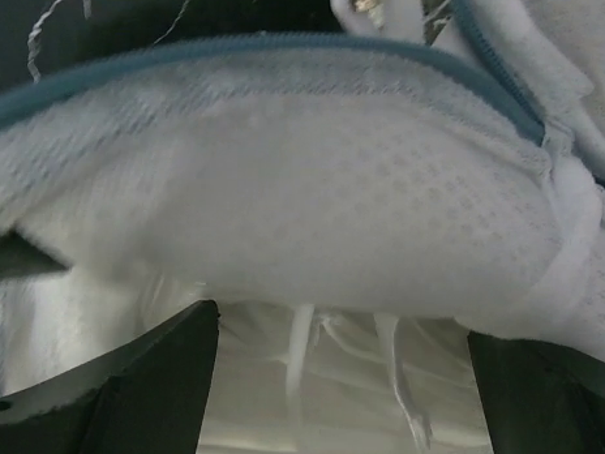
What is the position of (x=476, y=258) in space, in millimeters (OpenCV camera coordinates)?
(29, 5, 82)

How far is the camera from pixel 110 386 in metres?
0.088

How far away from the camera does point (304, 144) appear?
78mm

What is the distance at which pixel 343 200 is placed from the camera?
7.9 cm

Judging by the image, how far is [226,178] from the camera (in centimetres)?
7.9

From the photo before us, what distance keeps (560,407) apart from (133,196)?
77 mm

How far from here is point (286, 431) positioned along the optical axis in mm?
144

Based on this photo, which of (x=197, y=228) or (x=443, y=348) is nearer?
(x=197, y=228)

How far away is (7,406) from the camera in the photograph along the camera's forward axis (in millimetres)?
79

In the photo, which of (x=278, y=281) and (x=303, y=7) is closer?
(x=278, y=281)

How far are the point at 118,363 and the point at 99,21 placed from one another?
0.443 feet

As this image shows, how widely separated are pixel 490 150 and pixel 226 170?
45 mm

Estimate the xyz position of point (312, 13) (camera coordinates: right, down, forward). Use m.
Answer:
(0.003, -0.063, 0.152)

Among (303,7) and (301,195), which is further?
(303,7)

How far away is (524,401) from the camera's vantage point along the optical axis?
0.323 feet

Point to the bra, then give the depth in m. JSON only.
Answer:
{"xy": [303, 378], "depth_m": 0.141}

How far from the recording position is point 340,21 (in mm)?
148

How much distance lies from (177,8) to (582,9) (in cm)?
12.1
